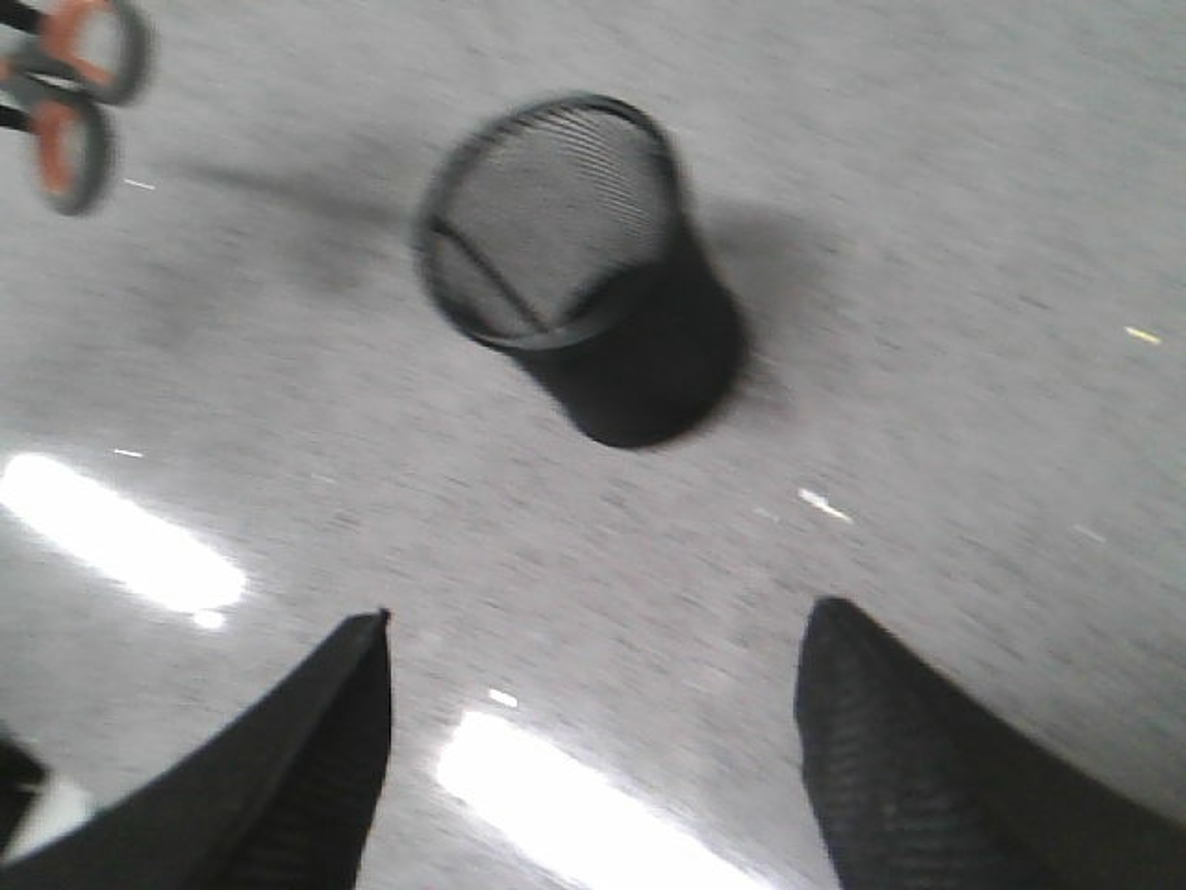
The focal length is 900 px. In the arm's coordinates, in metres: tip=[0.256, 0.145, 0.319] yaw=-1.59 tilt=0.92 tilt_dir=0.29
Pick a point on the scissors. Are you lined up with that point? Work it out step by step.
Scissors: pixel (56, 84)
Where the gripper would land if it went straight down: (851, 812)
Gap right in the image ~ -0.222 m
Gap up in the image ~ 0.247 m
Image right, in the arm's axes = (cos(yaw), sin(yaw)) = (cos(-1.59), sin(-1.59)) = (-0.019, -1.000)
Image up, in the arm's axes = (-sin(yaw), cos(yaw)) = (1.000, -0.019)
Move = gap right * image right + gap up * image up = -0.222 * (-0.019, -1.000) + 0.247 * (1.000, -0.019) = (0.251, 0.217) m
Goal = tip + move = (0.256, 0.145) + (0.251, 0.217) = (0.507, 0.362) m
Distance to move = sqrt(0.251**2 + 0.217**2) = 0.332 m
Lined up (within 0.02 m)? 0.332 >= 0.02, so no
